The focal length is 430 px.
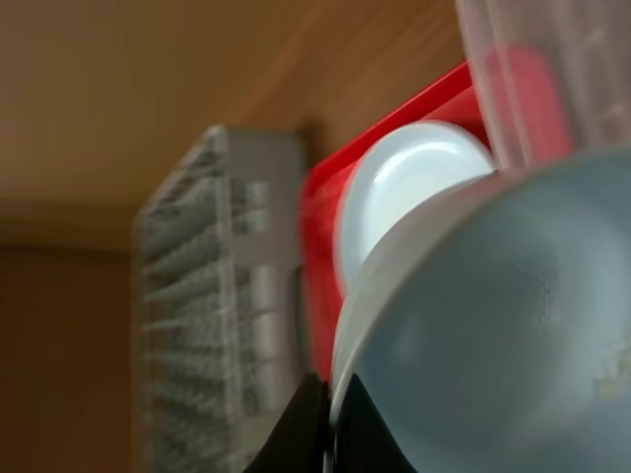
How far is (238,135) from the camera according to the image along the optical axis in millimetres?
474

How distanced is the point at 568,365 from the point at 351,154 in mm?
311

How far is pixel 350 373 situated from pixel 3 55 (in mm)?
630

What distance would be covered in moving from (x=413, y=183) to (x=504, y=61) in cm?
17.1

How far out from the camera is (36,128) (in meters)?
0.674

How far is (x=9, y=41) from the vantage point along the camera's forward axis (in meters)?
0.503

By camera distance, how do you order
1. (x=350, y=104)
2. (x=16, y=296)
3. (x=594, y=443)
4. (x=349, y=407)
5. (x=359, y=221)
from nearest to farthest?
1. (x=349, y=407)
2. (x=594, y=443)
3. (x=359, y=221)
4. (x=350, y=104)
5. (x=16, y=296)

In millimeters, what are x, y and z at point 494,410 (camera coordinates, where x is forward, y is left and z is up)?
(140, -60, -58)

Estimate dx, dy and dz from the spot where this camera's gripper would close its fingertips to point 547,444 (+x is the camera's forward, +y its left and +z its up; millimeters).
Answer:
(41, -72, -33)

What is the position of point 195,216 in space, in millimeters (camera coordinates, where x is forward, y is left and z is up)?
(656, 182, 31)

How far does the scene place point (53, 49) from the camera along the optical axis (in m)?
0.523

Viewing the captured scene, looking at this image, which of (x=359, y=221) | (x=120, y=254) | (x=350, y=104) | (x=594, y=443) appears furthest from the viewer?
(x=120, y=254)

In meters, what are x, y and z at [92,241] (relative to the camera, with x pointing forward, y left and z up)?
(1.022, 0.525, -0.011)

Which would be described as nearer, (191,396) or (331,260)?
(331,260)

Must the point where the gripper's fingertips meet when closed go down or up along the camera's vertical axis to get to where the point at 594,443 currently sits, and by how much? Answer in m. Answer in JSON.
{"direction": "down", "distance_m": 0.031}

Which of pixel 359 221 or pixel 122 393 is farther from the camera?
pixel 122 393

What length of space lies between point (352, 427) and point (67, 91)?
68.1cm

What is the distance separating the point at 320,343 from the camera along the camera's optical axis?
45.7 cm

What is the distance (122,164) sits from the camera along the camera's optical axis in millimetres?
817

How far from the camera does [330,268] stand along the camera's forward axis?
45.8cm

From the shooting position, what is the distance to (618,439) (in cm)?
12.8

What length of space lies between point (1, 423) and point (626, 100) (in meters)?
1.056

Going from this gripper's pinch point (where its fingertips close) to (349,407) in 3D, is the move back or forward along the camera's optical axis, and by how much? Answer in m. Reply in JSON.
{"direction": "back", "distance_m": 0.021}

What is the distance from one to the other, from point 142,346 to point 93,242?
33.2 cm

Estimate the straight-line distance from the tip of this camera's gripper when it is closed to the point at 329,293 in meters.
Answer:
0.365

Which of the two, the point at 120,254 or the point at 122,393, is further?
the point at 120,254

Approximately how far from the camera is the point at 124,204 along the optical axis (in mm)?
983
